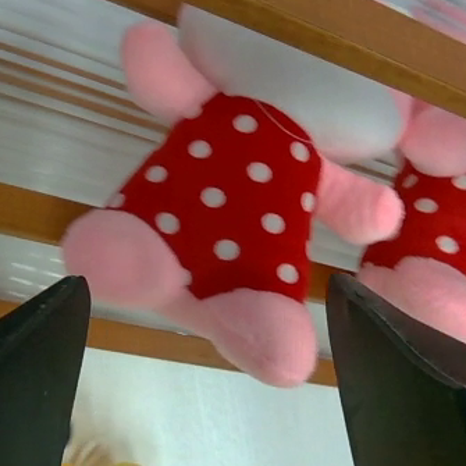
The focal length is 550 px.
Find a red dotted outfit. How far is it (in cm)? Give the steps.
Position in the image: (227, 189)
Edges: (169, 133), (308, 272)
Apparent size = √((308 − 169)² + (272 − 133)²) = 197 px
Real size ≈ 7.7 cm
Depth = focal length × real size / apparent size = 550 × 7.7 / 197 = 21.5 cm
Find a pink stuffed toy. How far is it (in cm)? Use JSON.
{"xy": [199, 242], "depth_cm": 20.0}
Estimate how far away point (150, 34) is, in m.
0.21
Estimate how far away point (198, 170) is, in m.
0.21
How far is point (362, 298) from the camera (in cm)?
12.0
